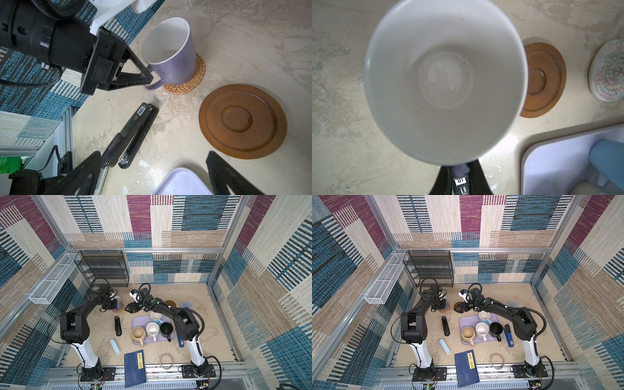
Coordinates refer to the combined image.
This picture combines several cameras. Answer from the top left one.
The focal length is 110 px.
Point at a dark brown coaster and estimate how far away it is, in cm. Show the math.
Pixel: (243, 121)
Edge pixels: (242, 84), (242, 158)
Apparent size = 158 - 84 = 74 px
Real size ~ 10.7 cm
Distance = focal length * real size / apparent size = 110 * 10.7 / 74 = 15.9 cm
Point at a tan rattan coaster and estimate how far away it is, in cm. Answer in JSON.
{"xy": [190, 82], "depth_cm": 24.0}
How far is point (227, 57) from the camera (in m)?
0.221
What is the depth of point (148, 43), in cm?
21.3
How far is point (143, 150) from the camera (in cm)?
25.1
